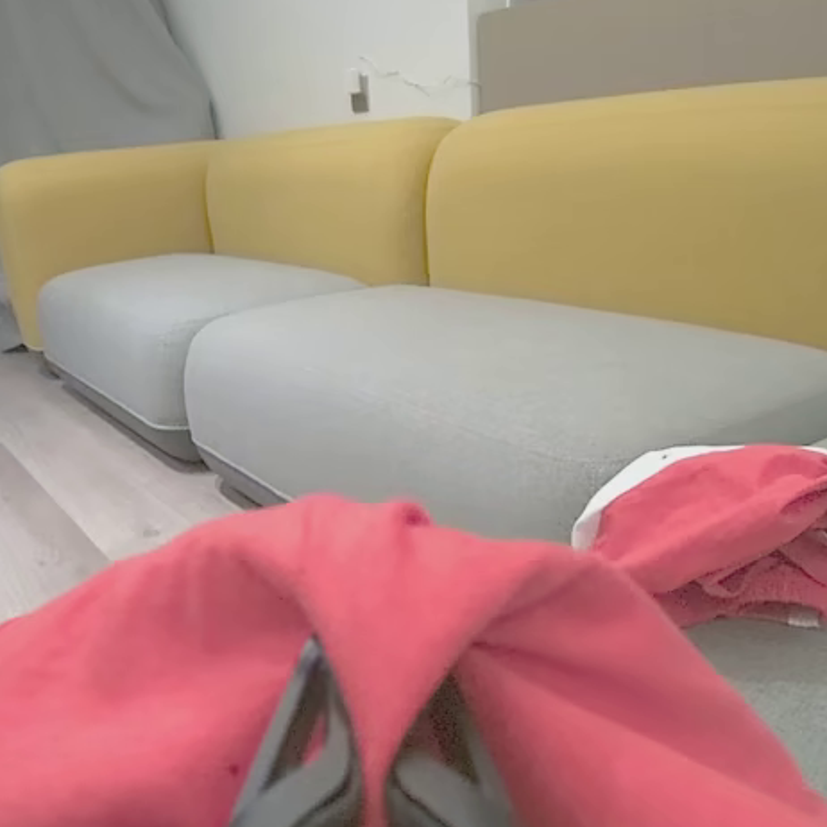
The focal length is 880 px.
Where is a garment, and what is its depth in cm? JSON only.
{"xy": [731, 523], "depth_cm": 49.0}
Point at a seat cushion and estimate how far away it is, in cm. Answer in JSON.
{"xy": [468, 401], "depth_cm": 107.4}
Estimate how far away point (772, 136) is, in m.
1.23
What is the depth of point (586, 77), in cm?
181.4
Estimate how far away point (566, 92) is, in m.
1.88
